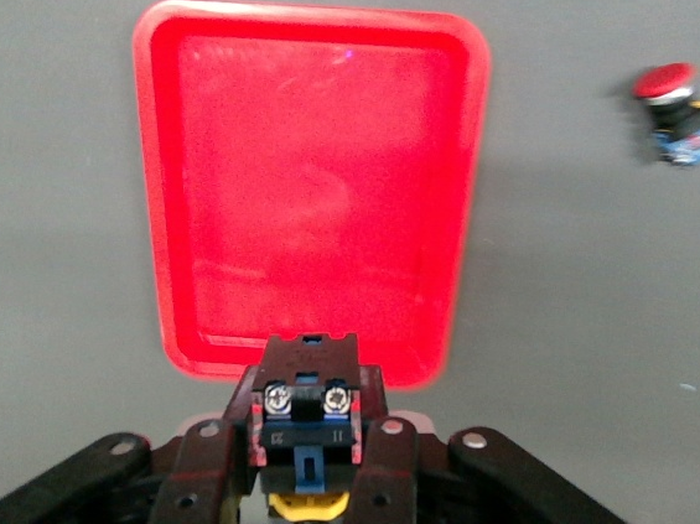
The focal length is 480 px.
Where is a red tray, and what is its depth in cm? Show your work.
Location: (316, 177)
Edges: (147, 186), (469, 203)
Span in pixels = sqrt((469 - 147)^2 + (203 - 186)^2) = 322 px
Real span ≈ 26.8 cm
Depth = focal length * real span / span in pixels = 480 * 26.8 / 322 = 40.0 cm
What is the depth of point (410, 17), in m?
0.350
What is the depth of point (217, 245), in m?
0.439
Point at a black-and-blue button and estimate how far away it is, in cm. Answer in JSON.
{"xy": [306, 395], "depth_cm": 12.0}
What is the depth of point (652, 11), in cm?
36.3
